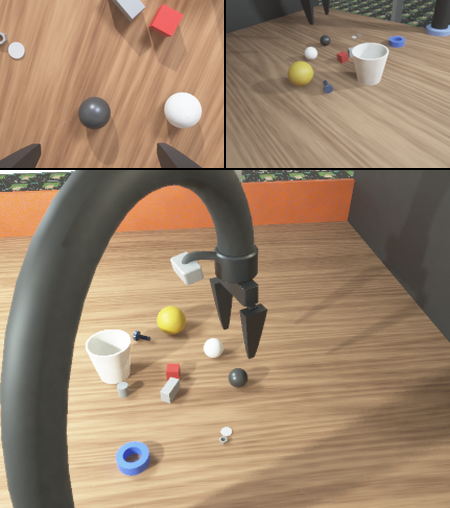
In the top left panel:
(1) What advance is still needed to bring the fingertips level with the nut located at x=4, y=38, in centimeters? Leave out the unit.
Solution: 9.5
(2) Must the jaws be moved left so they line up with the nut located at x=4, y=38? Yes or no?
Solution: Yes
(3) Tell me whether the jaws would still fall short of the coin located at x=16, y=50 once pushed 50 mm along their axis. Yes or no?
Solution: Yes
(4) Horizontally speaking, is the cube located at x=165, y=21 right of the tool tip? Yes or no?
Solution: Yes
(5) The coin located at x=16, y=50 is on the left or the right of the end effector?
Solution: left
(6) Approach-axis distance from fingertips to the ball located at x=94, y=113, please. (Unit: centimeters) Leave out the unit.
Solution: 6.3
